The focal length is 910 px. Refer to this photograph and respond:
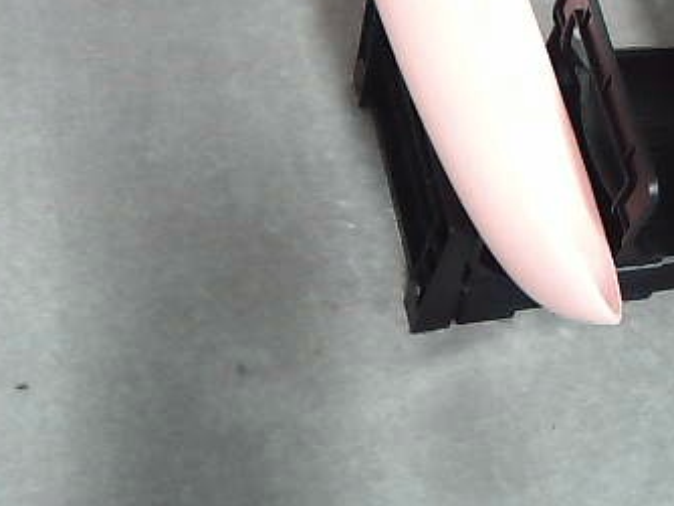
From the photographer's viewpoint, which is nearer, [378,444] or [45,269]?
[378,444]

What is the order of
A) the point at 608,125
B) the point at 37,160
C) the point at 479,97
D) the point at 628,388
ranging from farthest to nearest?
the point at 37,160, the point at 628,388, the point at 608,125, the point at 479,97

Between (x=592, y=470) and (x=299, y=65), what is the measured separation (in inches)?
8.41

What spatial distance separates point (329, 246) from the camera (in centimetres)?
37.3

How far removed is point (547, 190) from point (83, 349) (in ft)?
0.615

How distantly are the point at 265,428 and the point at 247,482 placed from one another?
2.1 cm

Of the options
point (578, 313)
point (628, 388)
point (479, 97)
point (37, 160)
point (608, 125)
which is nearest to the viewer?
point (479, 97)

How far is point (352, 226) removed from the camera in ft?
1.242

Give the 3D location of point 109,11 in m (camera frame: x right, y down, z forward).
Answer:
(-0.094, -0.101, 0.418)

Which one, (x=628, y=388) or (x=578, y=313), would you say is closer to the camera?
(x=578, y=313)

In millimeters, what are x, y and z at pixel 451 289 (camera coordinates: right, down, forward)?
(41, 13, 328)

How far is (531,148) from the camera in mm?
237

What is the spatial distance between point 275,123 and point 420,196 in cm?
8.8

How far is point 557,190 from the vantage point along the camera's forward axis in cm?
24.2

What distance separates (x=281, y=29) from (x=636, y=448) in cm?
23.7

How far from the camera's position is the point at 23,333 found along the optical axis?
1.139 feet

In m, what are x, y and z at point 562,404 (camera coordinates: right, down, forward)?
(0.088, 0.059, 0.349)

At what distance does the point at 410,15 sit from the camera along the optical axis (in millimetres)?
236

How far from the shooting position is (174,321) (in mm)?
353

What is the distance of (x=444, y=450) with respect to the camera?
13.27 inches

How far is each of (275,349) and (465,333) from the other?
7.4 cm

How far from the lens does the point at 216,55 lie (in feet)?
1.353
